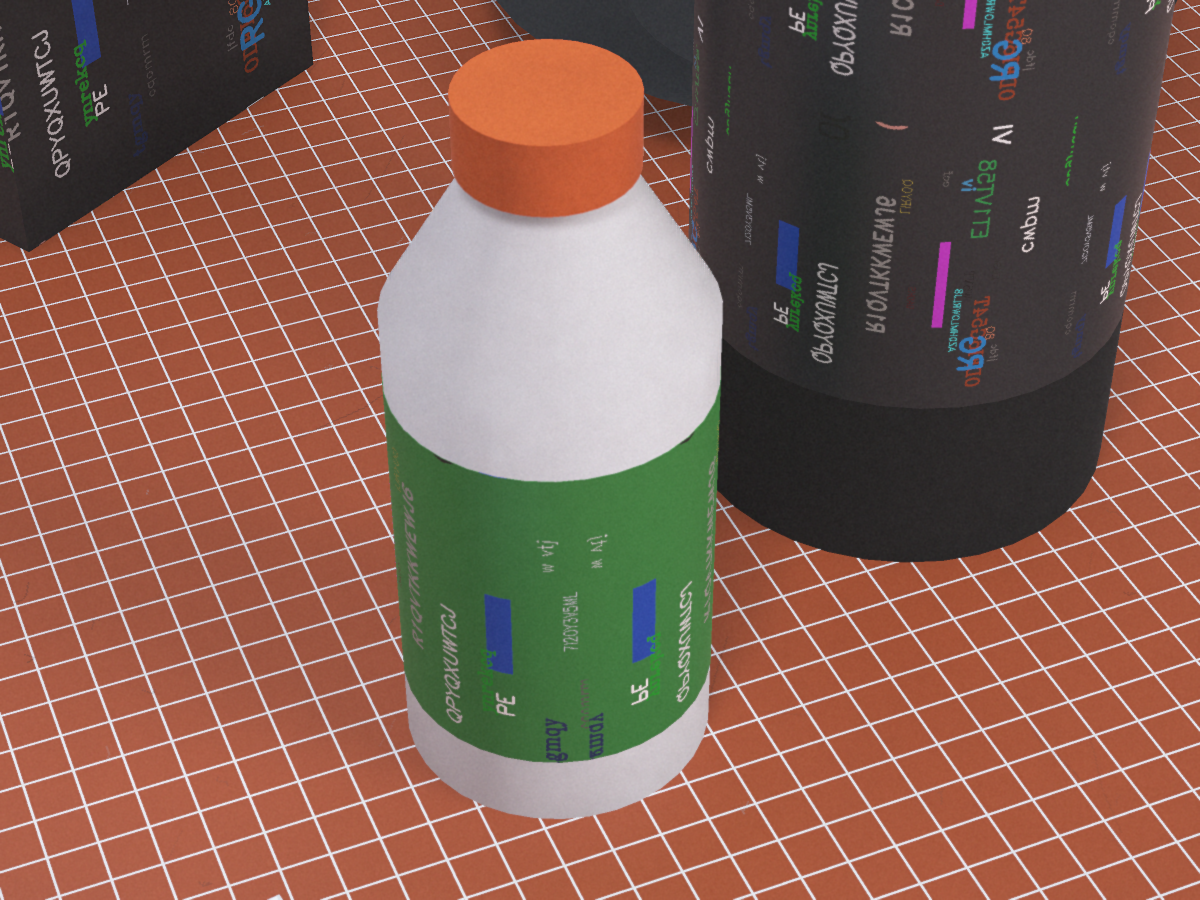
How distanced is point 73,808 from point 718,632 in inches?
4.96

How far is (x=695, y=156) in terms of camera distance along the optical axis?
48.8 centimetres

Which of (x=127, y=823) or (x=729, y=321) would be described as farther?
(x=729, y=321)

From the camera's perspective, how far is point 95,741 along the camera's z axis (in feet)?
1.55

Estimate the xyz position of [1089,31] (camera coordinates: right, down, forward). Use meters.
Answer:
(0.083, -0.071, 0.434)

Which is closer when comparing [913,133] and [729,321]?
[913,133]

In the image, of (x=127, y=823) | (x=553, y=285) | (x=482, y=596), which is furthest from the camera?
(x=127, y=823)

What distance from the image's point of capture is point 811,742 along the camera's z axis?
47.1 cm

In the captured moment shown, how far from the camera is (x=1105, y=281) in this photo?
48.2cm

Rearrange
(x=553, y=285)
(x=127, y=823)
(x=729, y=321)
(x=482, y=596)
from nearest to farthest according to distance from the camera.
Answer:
(x=553, y=285) → (x=482, y=596) → (x=127, y=823) → (x=729, y=321)

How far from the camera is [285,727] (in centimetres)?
47.4

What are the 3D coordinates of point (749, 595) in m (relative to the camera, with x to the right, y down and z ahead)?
(0.029, 0.029, 0.501)

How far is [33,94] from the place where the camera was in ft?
1.86

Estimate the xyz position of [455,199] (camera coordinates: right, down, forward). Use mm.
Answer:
(-23, -39, 399)

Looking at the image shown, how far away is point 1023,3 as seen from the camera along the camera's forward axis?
425 mm

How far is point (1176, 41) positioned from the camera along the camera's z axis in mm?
655

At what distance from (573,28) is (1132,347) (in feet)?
0.54

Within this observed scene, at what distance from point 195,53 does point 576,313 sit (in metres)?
0.24

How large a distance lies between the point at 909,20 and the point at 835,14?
0.01 m

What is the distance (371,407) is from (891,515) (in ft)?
0.39

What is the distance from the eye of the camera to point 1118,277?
0.49m

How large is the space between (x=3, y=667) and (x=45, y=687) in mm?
10

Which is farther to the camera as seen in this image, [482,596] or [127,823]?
[127,823]
